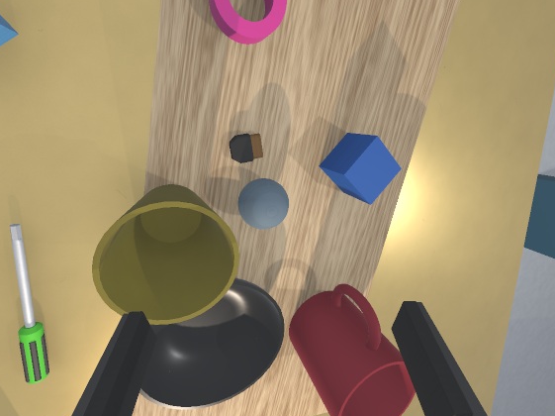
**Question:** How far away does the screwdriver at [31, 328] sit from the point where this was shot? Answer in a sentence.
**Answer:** That's 20.1 cm.

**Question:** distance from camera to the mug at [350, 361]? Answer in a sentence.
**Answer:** The mug at [350, 361] sits about 23.1 cm away.

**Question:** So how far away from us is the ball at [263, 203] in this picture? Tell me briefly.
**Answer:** Approximately 20.4 cm.

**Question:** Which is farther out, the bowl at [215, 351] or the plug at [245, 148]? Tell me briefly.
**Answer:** Probably the bowl.

